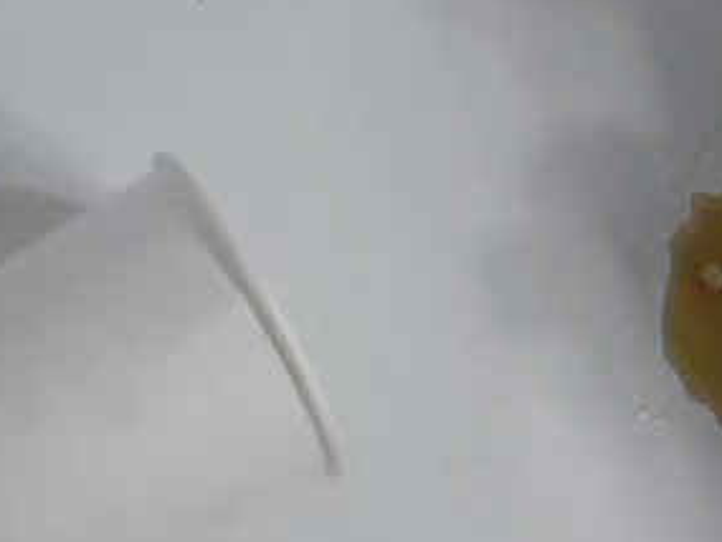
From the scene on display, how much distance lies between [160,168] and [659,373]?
0.394 feet

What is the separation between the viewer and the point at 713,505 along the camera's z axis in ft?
0.963

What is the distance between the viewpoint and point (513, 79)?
29.3 cm

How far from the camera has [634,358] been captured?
293 mm

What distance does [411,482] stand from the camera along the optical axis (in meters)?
0.272

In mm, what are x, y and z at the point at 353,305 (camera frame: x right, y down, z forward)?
(-2, 7, 273)

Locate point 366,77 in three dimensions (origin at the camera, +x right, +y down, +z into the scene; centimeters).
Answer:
(0.1, -4.1, 28.2)

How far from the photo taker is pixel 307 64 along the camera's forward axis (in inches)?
10.93

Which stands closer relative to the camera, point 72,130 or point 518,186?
point 72,130

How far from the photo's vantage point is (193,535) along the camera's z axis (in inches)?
10.06

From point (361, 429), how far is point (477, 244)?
0.159 feet

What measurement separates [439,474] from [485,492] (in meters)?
0.011

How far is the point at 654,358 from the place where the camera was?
11.58 inches

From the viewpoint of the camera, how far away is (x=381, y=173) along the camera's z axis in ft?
0.917

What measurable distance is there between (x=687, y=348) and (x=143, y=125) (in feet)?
0.423

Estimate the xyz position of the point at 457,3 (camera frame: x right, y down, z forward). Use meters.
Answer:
(0.021, -0.058, 0.291)

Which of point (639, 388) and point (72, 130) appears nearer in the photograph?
point (72, 130)

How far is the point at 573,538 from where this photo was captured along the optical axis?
0.282 meters

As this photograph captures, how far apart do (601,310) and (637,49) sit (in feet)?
0.203

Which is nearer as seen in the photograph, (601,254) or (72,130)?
(72,130)
